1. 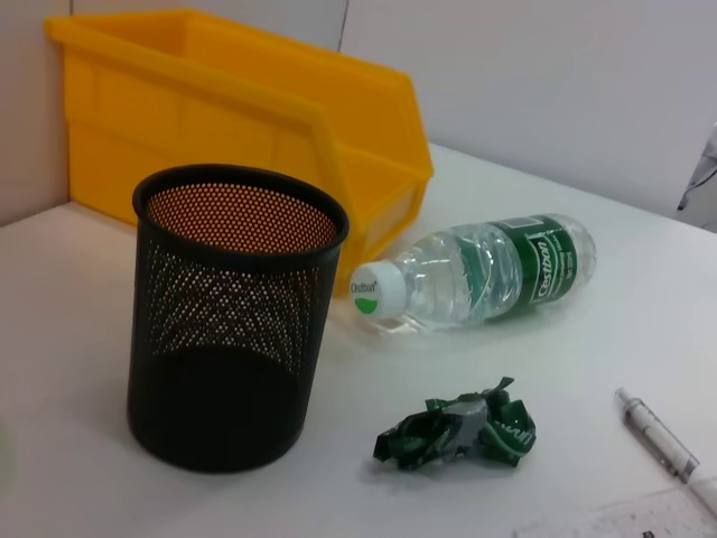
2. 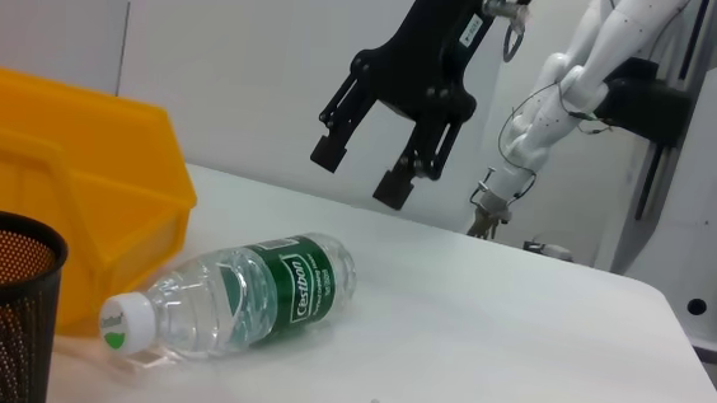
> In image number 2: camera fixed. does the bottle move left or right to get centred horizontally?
Right.
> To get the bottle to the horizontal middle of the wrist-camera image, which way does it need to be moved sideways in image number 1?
Left.
